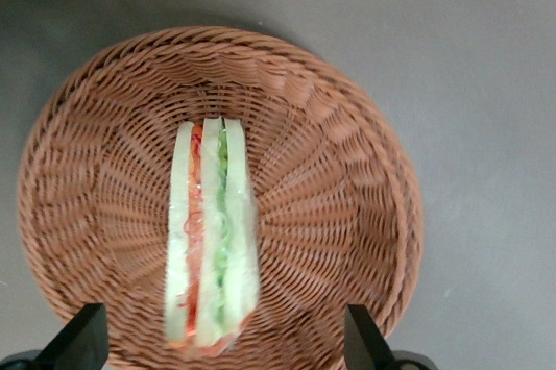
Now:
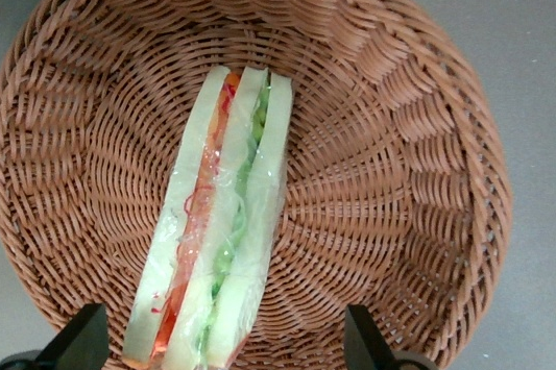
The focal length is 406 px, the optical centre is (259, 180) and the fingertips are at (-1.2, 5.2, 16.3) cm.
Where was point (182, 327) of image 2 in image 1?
[202, 312]
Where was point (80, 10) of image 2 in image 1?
[75, 107]
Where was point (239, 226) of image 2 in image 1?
[226, 233]
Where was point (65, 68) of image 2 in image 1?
[68, 150]
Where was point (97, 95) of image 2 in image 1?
[95, 164]
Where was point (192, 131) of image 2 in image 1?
[177, 175]
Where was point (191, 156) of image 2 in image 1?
[180, 193]
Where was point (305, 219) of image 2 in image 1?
[277, 220]
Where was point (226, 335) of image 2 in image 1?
[235, 309]
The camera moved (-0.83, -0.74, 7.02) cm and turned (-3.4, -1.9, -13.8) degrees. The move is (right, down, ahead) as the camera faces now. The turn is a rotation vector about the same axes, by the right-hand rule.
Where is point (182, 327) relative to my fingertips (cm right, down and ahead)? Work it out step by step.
Same point in image 1: (202, 312)
Lens distortion: small
Corrected for the turn = (202, 312) rotated by (3.4, 1.9, 13.8) degrees = (190, 270)
Shift in y = 270 - 327 = -57 px
Pixels from centre = 270 - 180 = 90 px
Depth = (focal length * move down - pixels from centre * move ahead) / shift = (406 * (-0.74) - 90 * 7.02) / (-57) = (-300.44 - 631.8) / (-57) = -932.24 / (-57) = 16.4 cm
Right of the camera = (x - centre x) * depth / focal length = (182 - 259) * 16.4 / 406 = -3.1 cm
Down from the camera = (y - centre y) * depth / focal length = (327 - 180) * 16.4 / 406 = 5.9 cm
Offset = (right, down, depth) - fingertips = (-3.1, 5.9, 16.4) - (-1.2, 5.2, 16.3) = (-1.9, 0.7, 0.1) cm
Between the fingers? yes
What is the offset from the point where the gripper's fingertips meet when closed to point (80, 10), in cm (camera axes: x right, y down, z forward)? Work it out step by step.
Same point in image 1: (75, 107)
Lens distortion: small
Corrected for the turn = (75, 107) rotated by (3.4, 1.9, 13.8) degrees = (114, 43)
Shift in x = 114 - 80 = 34 px
Pixels from centre = 114 - 259 = -145 px
Depth = (focal length * move right - pixels from centre * move ahead) / shift = (406 * (-0.83) - (-145) * 7.02) / 34 = (-336.98 - (-1017.9)) / 34 = 680.92 / 34 = 20.0 cm
Right of the camera = (x - centre x) * depth / focal length = (80 - 259) * 20.0 / 406 = -8.8 cm
Down from the camera = (y - centre y) * depth / focal length = (10 - 180) * 20.0 / 406 = -8.4 cm
Offset = (right, down, depth) - fingertips = (-8.8, -8.4, 20.0) - (-1.2, 5.2, 16.3) = (-7.6, -13.6, 3.7) cm
Between the fingers? no
